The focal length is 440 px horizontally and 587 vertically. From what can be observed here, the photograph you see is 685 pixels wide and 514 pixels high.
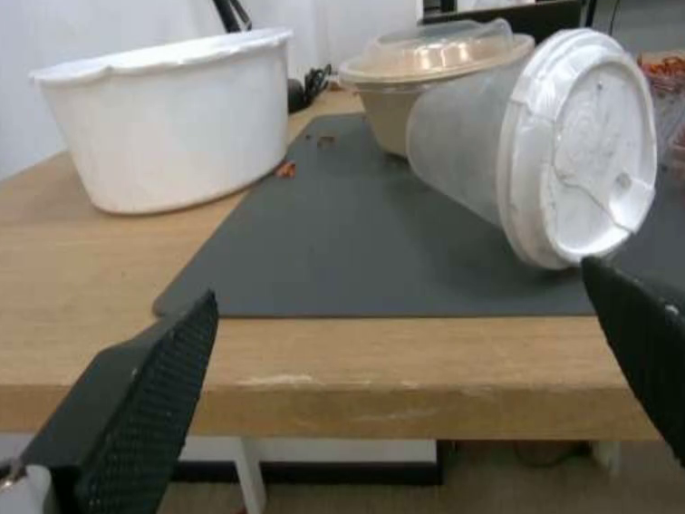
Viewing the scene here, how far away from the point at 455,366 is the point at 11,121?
1.049 metres

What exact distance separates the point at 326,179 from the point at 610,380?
0.270 meters

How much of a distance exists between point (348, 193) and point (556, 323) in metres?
0.199

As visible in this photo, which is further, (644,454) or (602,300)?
(644,454)

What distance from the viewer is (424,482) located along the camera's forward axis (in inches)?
42.51

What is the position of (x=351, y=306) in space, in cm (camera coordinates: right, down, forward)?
(0.5, 2.0, 23.6)

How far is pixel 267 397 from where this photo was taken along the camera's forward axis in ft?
0.671

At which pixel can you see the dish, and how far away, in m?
(433,73), 0.334 m

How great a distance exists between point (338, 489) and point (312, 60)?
76.8cm

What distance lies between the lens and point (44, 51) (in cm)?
85.3

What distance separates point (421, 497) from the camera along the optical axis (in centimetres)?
105.3

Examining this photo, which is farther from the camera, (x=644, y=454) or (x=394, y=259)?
(x=644, y=454)

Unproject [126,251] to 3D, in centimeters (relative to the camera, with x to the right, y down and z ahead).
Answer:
(-16.3, -0.3, 34.0)

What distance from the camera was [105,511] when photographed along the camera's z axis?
0.244 feet

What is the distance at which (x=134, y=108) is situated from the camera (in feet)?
1.107

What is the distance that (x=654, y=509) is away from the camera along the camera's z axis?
0.948m

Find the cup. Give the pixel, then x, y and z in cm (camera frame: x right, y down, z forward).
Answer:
[542, 147], at (8.7, -3.6, 18.6)

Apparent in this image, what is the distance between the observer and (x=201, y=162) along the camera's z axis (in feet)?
1.216

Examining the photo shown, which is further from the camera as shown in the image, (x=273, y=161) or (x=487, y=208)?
(x=273, y=161)
